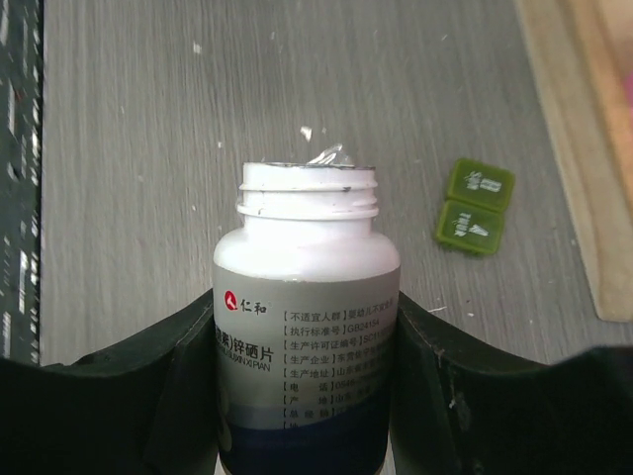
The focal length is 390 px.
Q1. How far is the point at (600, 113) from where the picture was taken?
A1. Looking through the camera, the point at (600, 113) is about 23.3 centimeters away.

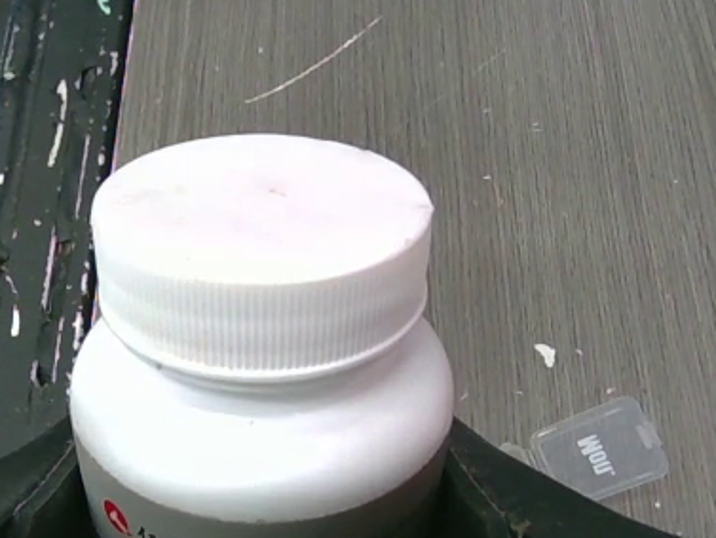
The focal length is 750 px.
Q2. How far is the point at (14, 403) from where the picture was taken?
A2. Looking through the camera, the point at (14, 403) is about 29.9 centimeters away.

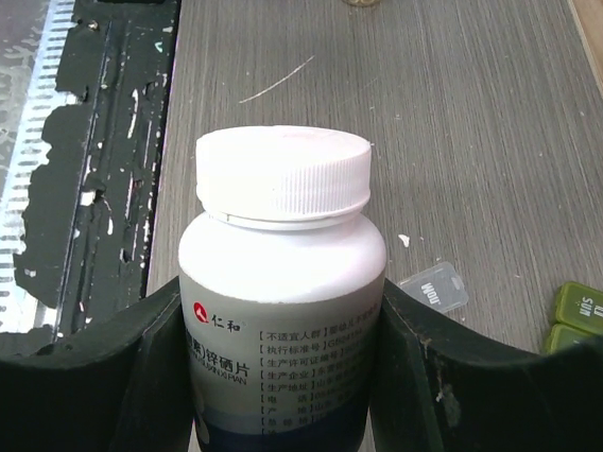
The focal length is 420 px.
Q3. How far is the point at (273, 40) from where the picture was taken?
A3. Looking through the camera, the point at (273, 40) is about 37.7 centimeters away.

